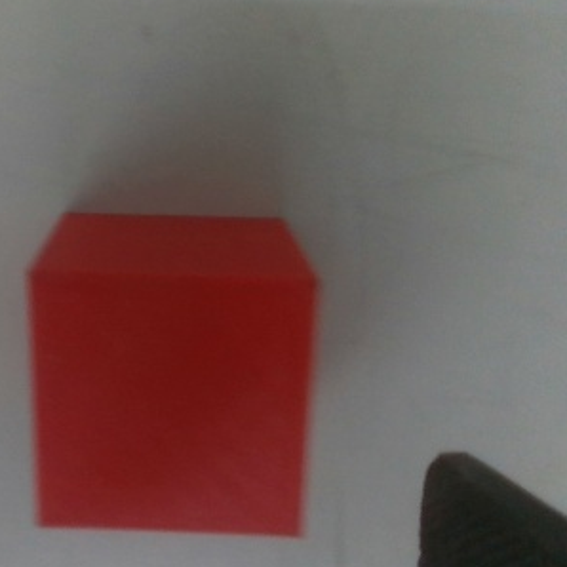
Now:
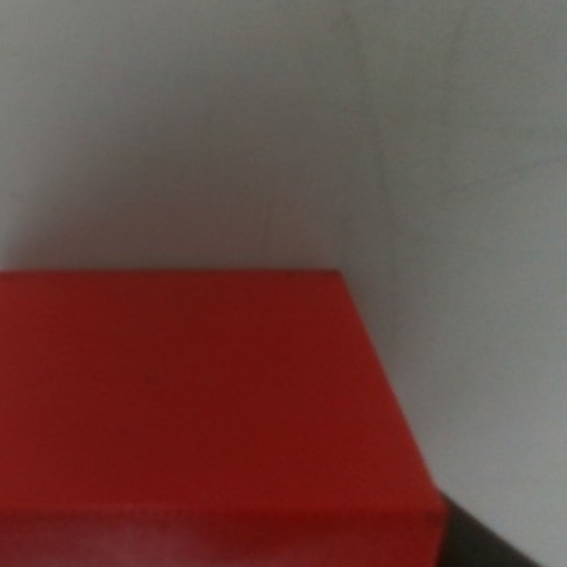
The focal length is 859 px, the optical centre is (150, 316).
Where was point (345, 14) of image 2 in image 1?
[347, 85]
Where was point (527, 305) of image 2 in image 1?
[466, 287]
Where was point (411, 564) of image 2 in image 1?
on the gripper
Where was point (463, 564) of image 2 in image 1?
on the gripper
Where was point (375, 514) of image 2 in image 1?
on the gripper
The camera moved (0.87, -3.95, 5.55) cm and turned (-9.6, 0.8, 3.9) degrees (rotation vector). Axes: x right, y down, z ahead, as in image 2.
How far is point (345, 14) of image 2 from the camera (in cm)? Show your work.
Same point in image 1: (347, 85)
Lens distortion: small
With the camera's turn undone = (347, 85) rotated by (9.6, -0.8, -3.9) degrees = (324, -91)
Shift in y = -91 - 14 = -105 px
Pixels from centre = -91 - 316 = -407 px
Depth = (focal length · move down - pixels from centre · move ahead) / shift = (859 · (-3.95) - (-407) · 5.55) / (-105) = (-3393.05 - (-2258.85)) / (-105) = -1134.2 / (-105) = 10.8 cm
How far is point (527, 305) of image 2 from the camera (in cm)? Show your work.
Same point in image 1: (466, 287)
Lens distortion: small
With the camera's turn undone = (466, 287) rotated by (9.6, -0.8, -3.9) degrees = (452, 120)
Shift in y = 120 - 305 = -185 px
Pixels from centre = 120 - 316 = -196 px
Depth = (focal length · move down - pixels from centre · move ahead) / shift = (859 · (-3.95) - (-196) · 5.55) / (-185) = (-3393.05 - (-1087.8)) / (-185) = -2305.25 / (-185) = 12.5 cm
